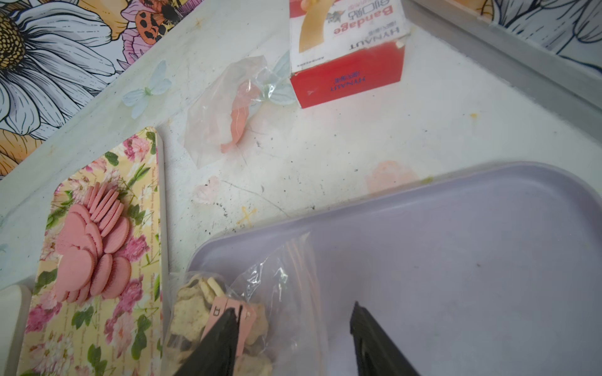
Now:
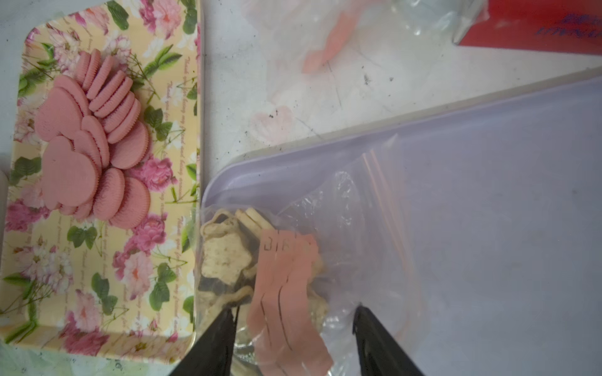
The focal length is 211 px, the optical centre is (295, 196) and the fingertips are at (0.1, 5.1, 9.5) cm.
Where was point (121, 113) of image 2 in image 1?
[110, 214]
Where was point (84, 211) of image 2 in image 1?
[83, 293]
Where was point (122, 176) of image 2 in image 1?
[111, 257]
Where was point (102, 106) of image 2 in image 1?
[98, 214]
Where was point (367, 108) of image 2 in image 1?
[261, 159]
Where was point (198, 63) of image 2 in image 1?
[158, 168]
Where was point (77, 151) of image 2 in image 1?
[81, 250]
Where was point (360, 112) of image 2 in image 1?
[258, 163]
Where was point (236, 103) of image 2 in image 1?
[184, 185]
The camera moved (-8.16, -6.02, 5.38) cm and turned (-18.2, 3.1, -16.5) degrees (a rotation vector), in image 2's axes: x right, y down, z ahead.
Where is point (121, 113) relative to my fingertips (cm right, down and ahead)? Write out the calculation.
Match in image 1: (110, 214)
Lens distortion: small
Corrected for the turn = (110, 214) rotated by (18.2, -3.1, 16.5) degrees = (88, 83)
Parallax in x = 88 - 121 = -33 px
Pixels from centre = 88 - 295 = -207 px
Depth = (focal length * move right - pixels from centre * move ahead) / parallax = (211 * (-8.16) - (-207) * 5.38) / (-33) = (-1721.76 - (-1113.66)) / (-33) = -608.1 / (-33) = 18.4 cm
Right of the camera ≈ -15.2 cm
Down from the camera ≈ -6.8 cm
From the fingertips = (right, down, depth) - fingertips = (-15.2, -6.8, 18.4) - (0.1, 5.1, 9.5) = (-15.3, -11.9, 8.9) cm
Between the fingers? no
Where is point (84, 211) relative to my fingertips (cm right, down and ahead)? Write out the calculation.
Match in image 1: (83, 293)
Lens distortion: small, but non-square pixels can throw off triangulation
Estimated depth ≈ 18.8 cm
Right of the camera ≈ -18.9 cm
Down from the camera ≈ 1.2 cm
From the fingertips = (right, down, depth) - fingertips = (-18.9, 1.2, 18.8) - (0.1, 5.1, 9.5) = (-19.0, -3.9, 9.3) cm
Between the fingers? no
